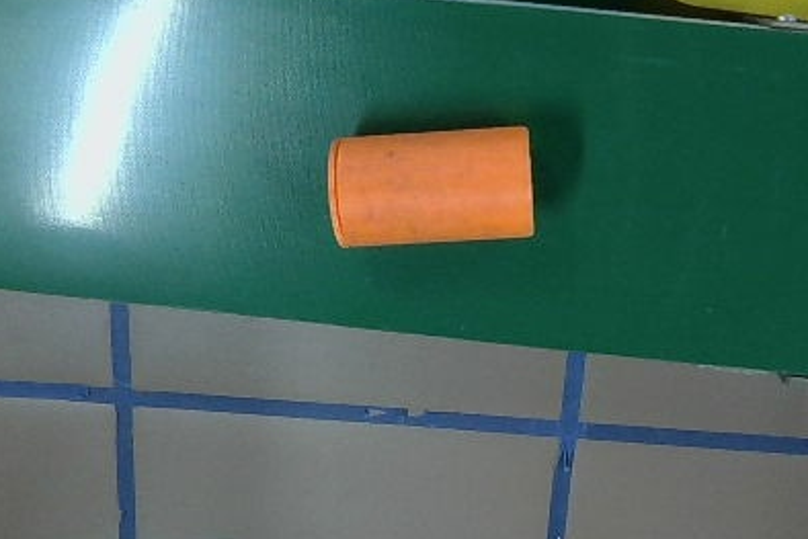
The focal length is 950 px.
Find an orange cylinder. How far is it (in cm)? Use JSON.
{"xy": [454, 185], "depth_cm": 37.6}
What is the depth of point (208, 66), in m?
0.404
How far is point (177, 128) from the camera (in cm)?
41.1
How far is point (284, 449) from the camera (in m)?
0.531
